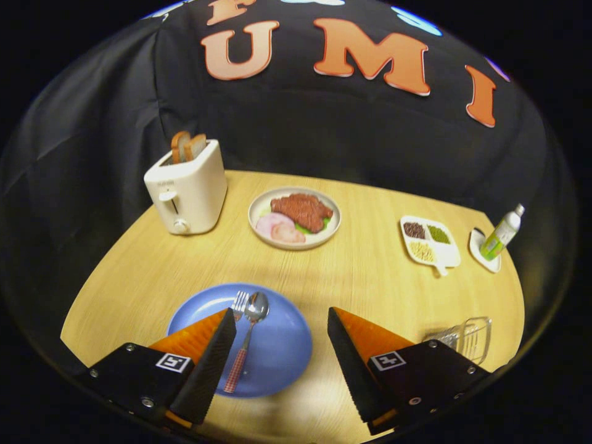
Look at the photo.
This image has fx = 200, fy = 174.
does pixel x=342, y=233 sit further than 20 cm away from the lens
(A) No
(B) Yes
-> B
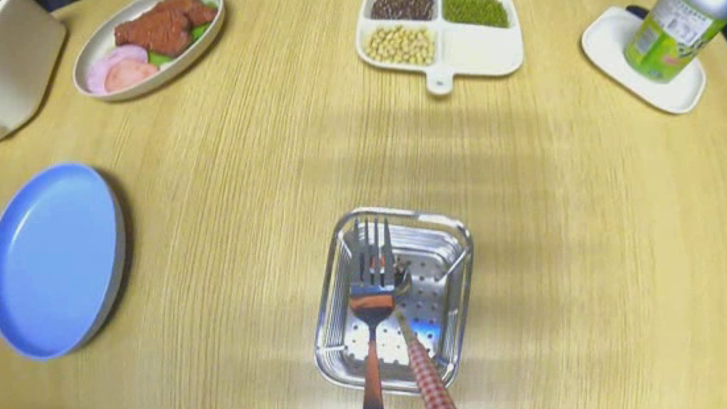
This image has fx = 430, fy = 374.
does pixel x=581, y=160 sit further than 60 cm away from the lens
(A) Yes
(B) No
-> B
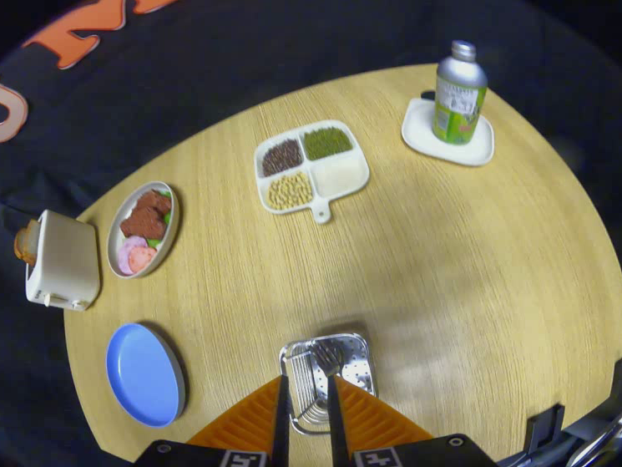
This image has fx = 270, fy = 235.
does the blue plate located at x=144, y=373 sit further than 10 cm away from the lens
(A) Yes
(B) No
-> A
